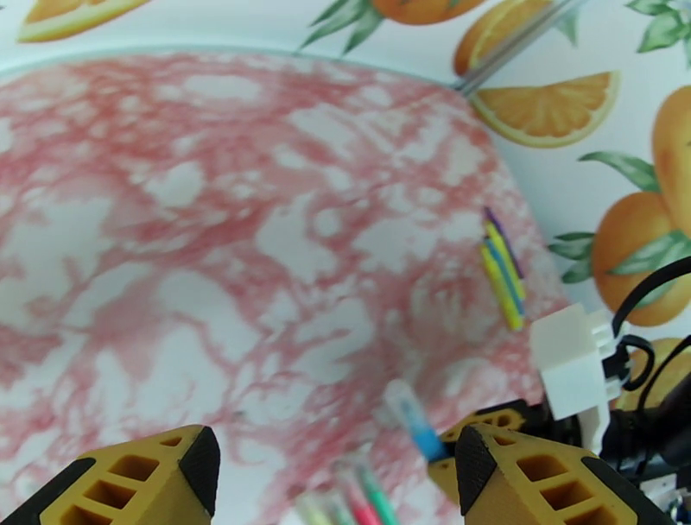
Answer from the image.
<question>If a sonar at the camera pinged, whose echo would come back first, the yellow marker located at (500, 287) or the blue pen located at (415, 425)?
a) the blue pen b) the yellow marker</question>
<answer>a</answer>
<question>Under the rule 'ignore the yellow marker located at (500, 287) unless it is the farther of it and the blue pen located at (415, 425) from the lens', is the yellow marker located at (500, 287) ignored?
a) no b) yes</question>
<answer>a</answer>
<question>On which side should I place a label so it stays clear of the yellow marker located at (500, 287), left or right?
a) right b) left</question>
<answer>b</answer>
